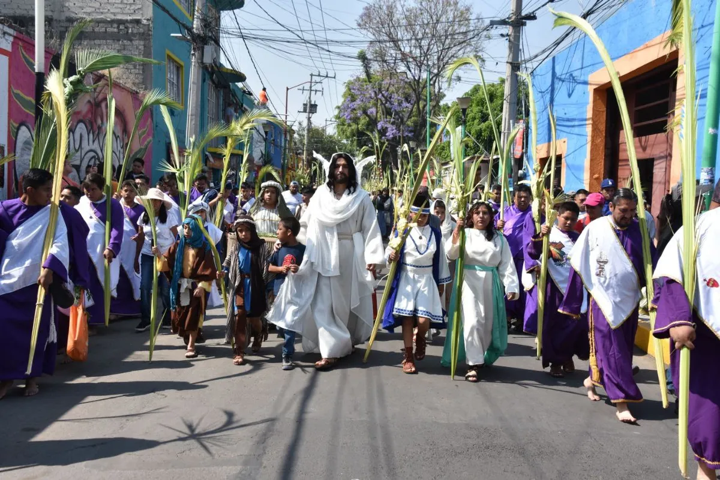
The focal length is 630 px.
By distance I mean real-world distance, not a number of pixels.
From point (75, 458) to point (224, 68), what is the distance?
856 inches

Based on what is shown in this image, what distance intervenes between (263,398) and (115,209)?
2.96 m

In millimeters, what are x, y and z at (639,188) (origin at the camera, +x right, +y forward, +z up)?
(1491, 3359, 276)

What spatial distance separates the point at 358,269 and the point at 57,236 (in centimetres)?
259

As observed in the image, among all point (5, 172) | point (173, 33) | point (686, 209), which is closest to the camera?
point (686, 209)

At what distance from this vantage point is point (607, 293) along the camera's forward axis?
14.9 feet

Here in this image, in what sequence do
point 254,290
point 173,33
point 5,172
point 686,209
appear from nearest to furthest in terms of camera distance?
point 686,209 → point 254,290 → point 5,172 → point 173,33

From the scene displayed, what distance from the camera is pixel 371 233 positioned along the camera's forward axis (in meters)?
5.86

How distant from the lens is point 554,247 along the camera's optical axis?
586cm

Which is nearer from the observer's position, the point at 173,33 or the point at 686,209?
the point at 686,209

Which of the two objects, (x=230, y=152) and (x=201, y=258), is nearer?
(x=201, y=258)

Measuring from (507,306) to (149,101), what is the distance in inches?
186

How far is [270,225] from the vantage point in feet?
23.1

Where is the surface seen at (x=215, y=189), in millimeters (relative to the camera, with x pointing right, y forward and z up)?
(-2247, 9781, 777)

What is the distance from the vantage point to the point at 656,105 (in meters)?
10.8

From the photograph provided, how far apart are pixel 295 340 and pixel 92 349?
2.07 meters

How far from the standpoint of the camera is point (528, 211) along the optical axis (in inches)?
290

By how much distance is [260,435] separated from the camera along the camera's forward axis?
13.1 ft

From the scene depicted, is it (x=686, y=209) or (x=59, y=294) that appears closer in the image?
(x=686, y=209)

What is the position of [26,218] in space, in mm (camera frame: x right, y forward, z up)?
(-2506, 4742, 165)

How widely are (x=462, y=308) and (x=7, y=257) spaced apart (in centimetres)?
365

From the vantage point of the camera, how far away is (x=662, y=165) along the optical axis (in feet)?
34.2

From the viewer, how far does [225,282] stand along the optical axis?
7430mm
